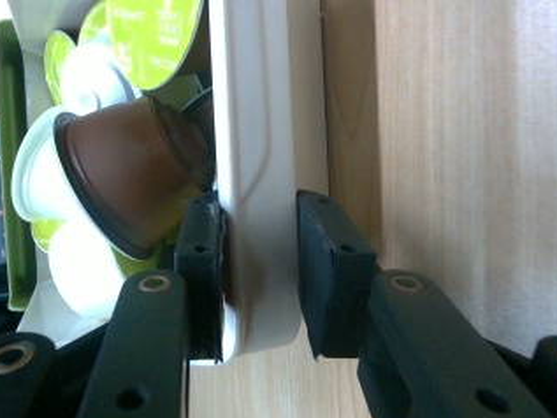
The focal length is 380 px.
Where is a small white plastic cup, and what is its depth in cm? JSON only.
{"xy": [43, 197], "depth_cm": 13.9}
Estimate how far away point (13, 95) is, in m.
0.203
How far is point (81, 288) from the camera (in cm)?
10.8
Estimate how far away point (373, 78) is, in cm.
12.1
